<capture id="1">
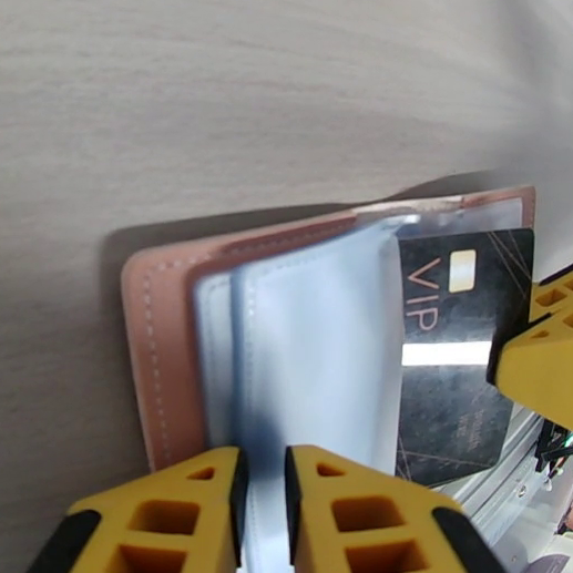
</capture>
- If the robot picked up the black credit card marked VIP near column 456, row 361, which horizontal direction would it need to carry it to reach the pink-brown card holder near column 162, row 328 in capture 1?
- left
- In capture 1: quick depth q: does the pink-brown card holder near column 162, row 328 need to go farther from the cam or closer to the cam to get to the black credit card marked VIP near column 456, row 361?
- farther
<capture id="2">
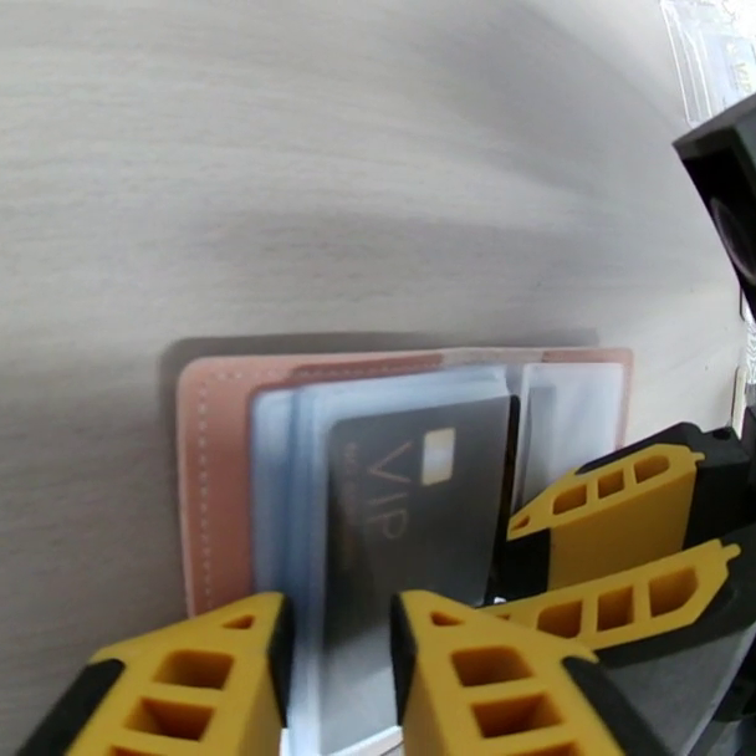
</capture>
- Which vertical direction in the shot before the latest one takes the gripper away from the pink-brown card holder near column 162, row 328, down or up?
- down
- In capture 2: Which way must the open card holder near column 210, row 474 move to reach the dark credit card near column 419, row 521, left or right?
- right
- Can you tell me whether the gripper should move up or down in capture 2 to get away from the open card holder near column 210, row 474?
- down
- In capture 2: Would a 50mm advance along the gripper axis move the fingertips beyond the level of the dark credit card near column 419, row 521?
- yes
